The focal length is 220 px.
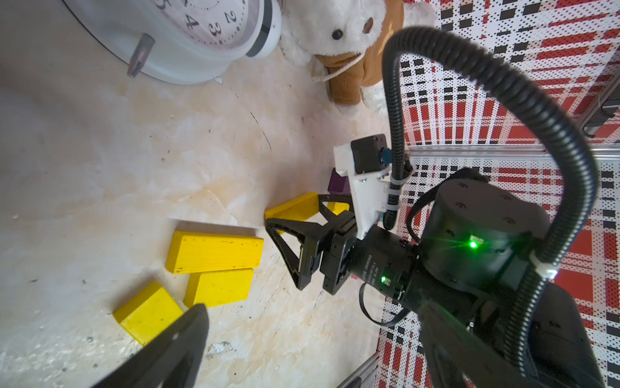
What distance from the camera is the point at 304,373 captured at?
0.369 meters

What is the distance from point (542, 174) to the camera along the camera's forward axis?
0.697m

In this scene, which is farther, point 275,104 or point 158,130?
point 275,104

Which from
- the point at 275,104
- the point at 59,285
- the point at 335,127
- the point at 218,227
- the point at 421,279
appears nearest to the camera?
the point at 59,285

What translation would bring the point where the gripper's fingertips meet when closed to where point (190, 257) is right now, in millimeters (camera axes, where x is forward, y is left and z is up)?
(83, 101, 0)

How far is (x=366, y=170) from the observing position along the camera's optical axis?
0.208 metres

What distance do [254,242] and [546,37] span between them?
2.136ft

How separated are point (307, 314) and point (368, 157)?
0.274 meters

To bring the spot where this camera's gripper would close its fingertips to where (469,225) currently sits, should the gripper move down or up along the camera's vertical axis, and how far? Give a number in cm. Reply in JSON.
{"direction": "up", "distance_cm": 3.0}

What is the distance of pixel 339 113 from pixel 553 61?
49.3 cm

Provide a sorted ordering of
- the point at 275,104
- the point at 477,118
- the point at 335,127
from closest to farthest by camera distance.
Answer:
the point at 275,104 → the point at 335,127 → the point at 477,118

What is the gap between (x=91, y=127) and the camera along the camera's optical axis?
0.133m

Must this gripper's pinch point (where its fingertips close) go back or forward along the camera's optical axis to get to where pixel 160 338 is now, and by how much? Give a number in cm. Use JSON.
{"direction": "back", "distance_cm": 2.3}

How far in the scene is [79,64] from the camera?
0.126 meters

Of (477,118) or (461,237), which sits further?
(477,118)

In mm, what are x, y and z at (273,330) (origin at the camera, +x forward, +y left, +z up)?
(292, 53, -173)

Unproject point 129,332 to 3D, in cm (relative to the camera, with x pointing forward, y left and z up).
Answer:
(15.0, 12.7, -9.1)

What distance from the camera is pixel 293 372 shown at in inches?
13.35

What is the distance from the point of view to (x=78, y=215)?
0.132 metres

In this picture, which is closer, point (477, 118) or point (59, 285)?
point (59, 285)

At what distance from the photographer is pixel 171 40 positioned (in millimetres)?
123

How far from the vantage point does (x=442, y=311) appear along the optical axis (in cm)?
8.4

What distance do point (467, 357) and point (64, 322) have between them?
0.689 feet

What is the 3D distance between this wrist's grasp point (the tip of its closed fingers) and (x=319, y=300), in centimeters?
31.6

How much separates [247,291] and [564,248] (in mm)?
241

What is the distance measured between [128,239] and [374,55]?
334 mm

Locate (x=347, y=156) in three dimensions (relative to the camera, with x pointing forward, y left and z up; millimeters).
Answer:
(213, -34, 33)
